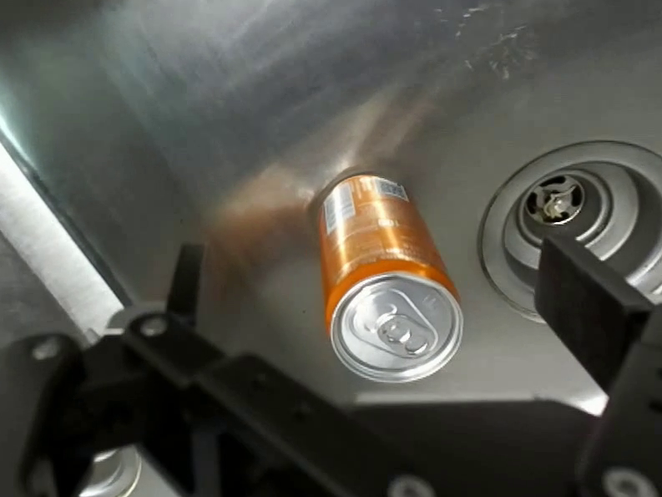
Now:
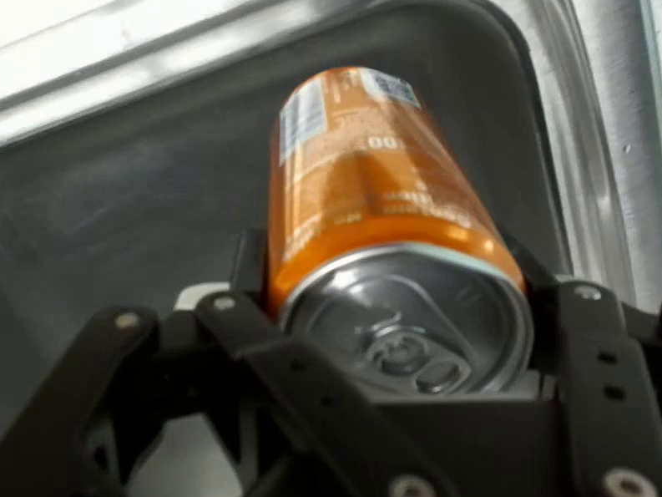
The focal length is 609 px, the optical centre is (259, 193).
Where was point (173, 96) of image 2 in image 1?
out of view
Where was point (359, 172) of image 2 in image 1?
moved
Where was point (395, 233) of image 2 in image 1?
moved
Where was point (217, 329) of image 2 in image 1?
on the gripper
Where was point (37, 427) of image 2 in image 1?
on the gripper
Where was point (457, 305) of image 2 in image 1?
moved
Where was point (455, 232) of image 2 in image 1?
moved
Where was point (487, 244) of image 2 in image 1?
moved
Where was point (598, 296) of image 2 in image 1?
on the gripper
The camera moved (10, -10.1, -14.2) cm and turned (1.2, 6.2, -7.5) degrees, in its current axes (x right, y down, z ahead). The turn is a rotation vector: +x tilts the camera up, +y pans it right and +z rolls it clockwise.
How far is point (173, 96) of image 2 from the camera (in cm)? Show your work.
In image 1: out of view, so can't triangulate
Estimated depth ≈ 40.4 cm
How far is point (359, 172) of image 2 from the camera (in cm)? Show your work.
In image 1: it moved, so can't triangulate
Estimated depth ≈ 14.4 cm
